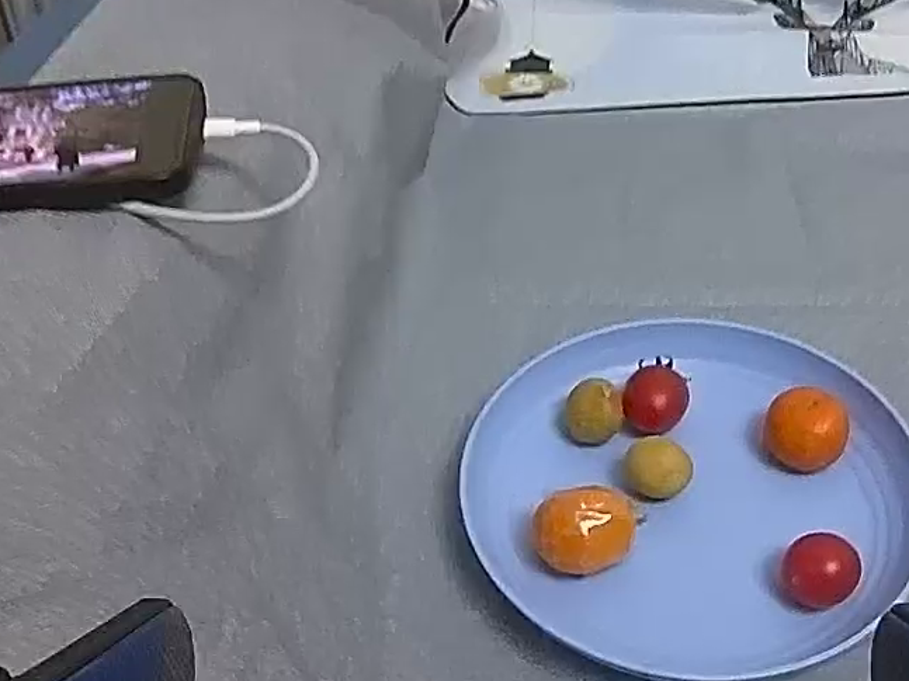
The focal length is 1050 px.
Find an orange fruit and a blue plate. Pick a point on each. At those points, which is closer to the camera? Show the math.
Orange fruit: pixel (807, 424), depth ≈ 45.0 cm
Blue plate: pixel (690, 608), depth ≈ 40.9 cm
Compare the depths: 40.9 < 45.0
Closer: blue plate
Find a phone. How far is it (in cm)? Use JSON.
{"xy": [80, 139], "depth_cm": 37.0}
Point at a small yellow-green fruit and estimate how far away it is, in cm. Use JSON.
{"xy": [658, 469], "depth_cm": 44.5}
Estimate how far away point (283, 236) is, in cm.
43.4
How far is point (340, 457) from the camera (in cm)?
43.7
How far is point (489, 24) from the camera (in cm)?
75.6
